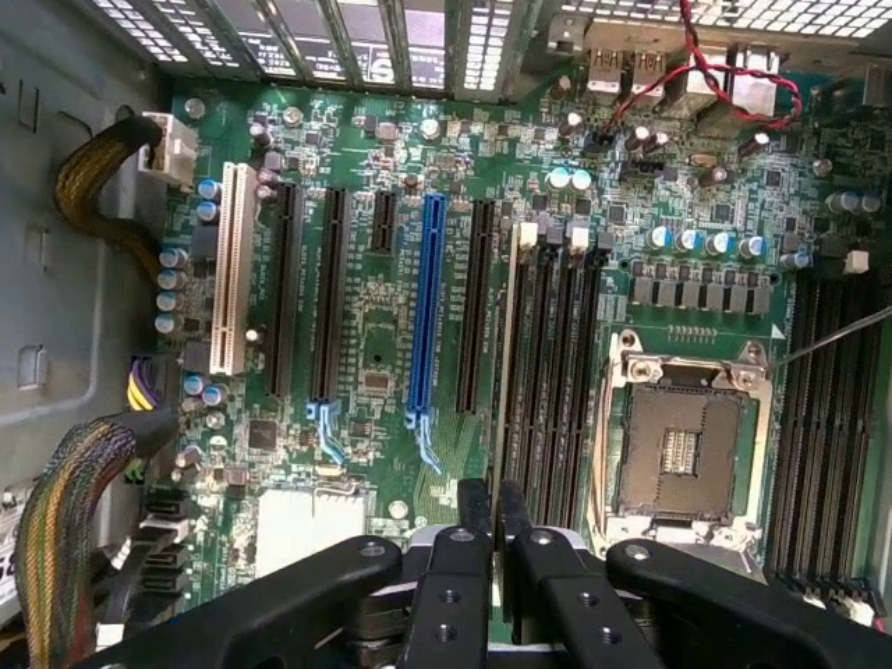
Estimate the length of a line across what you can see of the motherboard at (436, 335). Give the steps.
True size ≈ 29.5 cm
Edges: (159, 344), (843, 322)
Apparent size = √((843 − 159)² + (344 − 322)²) = 684 px
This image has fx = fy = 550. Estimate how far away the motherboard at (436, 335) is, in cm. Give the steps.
Distance = focal length × true size ÷ apparent size = 550 × 29.5 ÷ 684 = 23.7 cm
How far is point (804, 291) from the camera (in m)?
0.232
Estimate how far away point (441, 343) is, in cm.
23.5
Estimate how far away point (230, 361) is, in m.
0.219
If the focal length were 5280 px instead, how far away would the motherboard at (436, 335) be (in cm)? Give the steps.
Distance = focal length × true size ÷ apparent size = 5280 × 29.5 ÷ 684 = 227.7 cm
